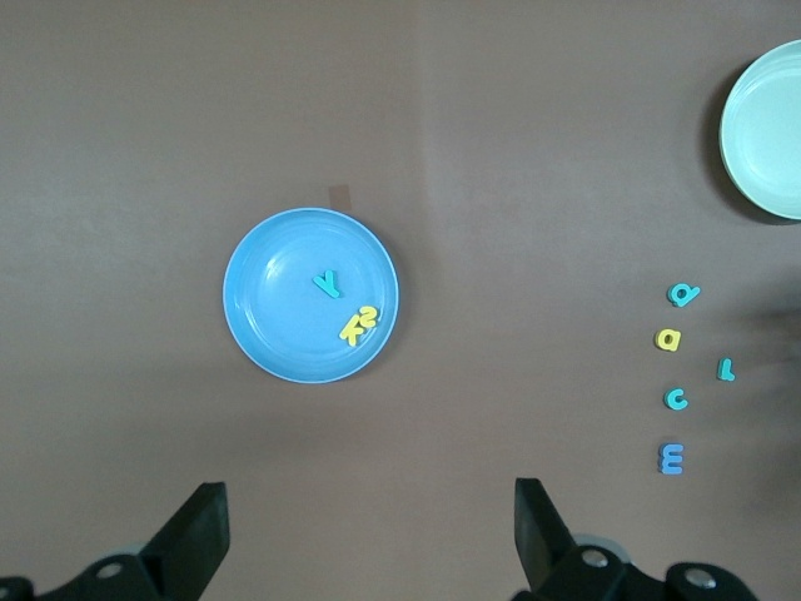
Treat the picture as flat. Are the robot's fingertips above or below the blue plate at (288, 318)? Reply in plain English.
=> The robot's fingertips appear below the blue plate at (288, 318) in the picture.
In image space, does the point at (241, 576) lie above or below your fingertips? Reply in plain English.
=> In the photo, the point at (241, 576) is below the fingertips.
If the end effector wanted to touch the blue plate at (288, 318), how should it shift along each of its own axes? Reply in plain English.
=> Approximately 0.13 m to the left, 0.01 m up and 0.40 m forward.
